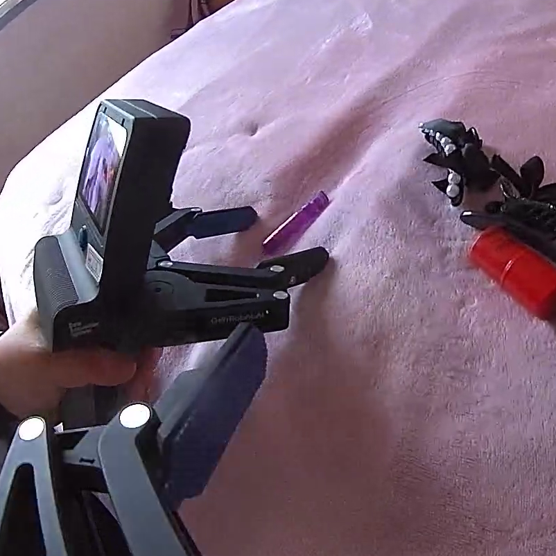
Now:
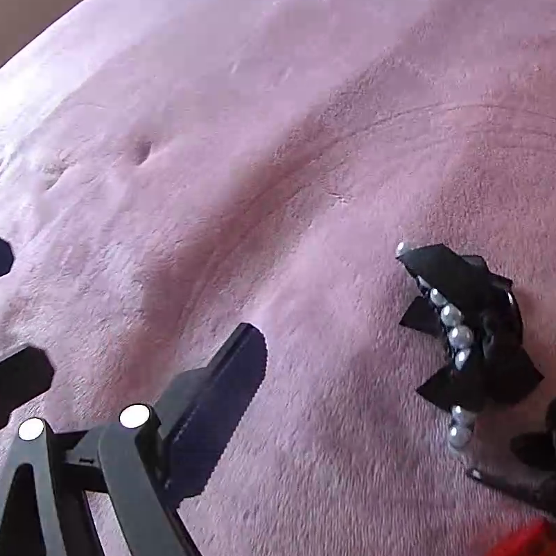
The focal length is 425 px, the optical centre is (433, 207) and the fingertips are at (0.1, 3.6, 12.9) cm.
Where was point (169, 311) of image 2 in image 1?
[289, 192]
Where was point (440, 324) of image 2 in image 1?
[440, 145]
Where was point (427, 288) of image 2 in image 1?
[432, 133]
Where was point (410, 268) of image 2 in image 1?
[426, 129]
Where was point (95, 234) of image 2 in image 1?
[228, 169]
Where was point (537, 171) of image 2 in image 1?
[497, 97]
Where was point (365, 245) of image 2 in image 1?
[404, 139]
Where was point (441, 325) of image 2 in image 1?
[440, 145]
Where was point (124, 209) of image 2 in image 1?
[248, 155]
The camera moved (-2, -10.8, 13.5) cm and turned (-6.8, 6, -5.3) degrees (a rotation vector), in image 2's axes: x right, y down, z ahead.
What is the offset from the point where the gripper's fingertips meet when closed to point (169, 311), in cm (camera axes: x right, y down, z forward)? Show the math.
Match in image 1: (289, 192)
Lens distortion: too large to triangulate
Depth by eye ≈ 16.2 cm
Right of the camera ≈ -12.0 cm
Down from the camera ≈ 4.7 cm
From the fingertips = (right, down, depth) - fingertips = (-12.0, 4.7, 16.2) - (0.1, 3.6, 12.9) = (-12.1, 1.1, 3.3) cm
Is that point where the fingertips would close? no
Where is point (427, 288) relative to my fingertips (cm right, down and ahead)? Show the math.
Match in image 1: (432, 133)
Lens distortion: small
With the camera's turn undone = (432, 133) rotated by (6.8, -6, 5.3) degrees = (396, 77)
Parallax in y = 77 - 288 = -211 px
Pixels from centre = 77 - 207 = -130 px
Depth = (focal length · move down - pixels from centre · move ahead) / parallax = (425 · (-10.8) - (-130) · 13.5) / (-211) = (-4590 - (-1755)) / (-211) = -2835 / (-211) = 13.4 cm
Right of the camera = (x - centre x) · depth / focal length = (427 - 433) · 13.4 / 425 = -0.2 cm
Down from the camera = (y - centre y) · depth / focal length = (288 - 207) · 13.4 / 425 = 2.6 cm
From the fingertips = (right, down, depth) - fingertips = (-0.2, 2.6, 13.4) - (0.1, 3.6, 12.9) = (-0.3, -1.0, 0.5) cm
Is that point where the fingertips would close? maybe
